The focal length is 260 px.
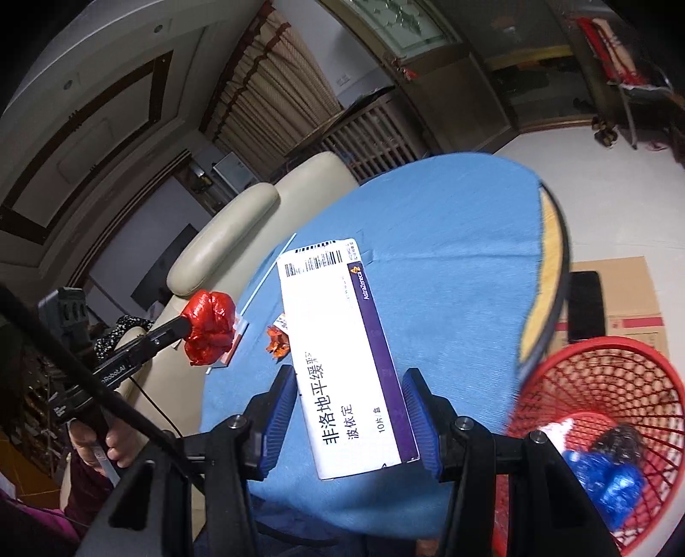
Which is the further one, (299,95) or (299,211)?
(299,95)

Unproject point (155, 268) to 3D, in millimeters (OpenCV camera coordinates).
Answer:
(-3084, -537, 3407)

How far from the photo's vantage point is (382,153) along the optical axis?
6.704 feet

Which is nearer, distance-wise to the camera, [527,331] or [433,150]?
[527,331]

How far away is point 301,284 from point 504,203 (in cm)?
32.6

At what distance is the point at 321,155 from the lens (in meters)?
1.04

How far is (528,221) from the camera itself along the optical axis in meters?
0.25

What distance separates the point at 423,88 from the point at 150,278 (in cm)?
435.1

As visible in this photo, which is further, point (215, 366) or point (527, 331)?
point (215, 366)

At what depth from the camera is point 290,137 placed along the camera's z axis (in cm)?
309.8

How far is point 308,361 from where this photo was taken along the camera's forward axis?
107mm

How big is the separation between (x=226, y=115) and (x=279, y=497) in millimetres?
4589

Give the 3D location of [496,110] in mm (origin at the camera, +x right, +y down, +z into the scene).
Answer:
(1276, -1620, 1507)

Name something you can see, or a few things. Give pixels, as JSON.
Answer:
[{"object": "red mesh basket", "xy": [600, 386]}, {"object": "flat cardboard sheet", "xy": [617, 291]}]

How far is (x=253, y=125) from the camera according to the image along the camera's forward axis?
310.2 cm

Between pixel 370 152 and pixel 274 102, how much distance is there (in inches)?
70.37

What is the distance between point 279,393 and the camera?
94 millimetres

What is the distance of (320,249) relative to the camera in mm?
132
